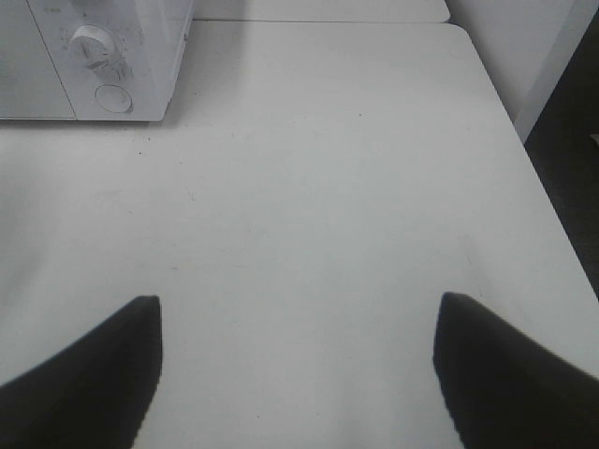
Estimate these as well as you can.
1. How much up-down offset separates the dial at [89, 42] from the TCP's approach line in the tool frame? Roughly is fine.
2 inches up in the wrist view.
2. Would the gripper have to move left or right to meet the dial at [89, 42]?
Left for the dial at [89, 42].
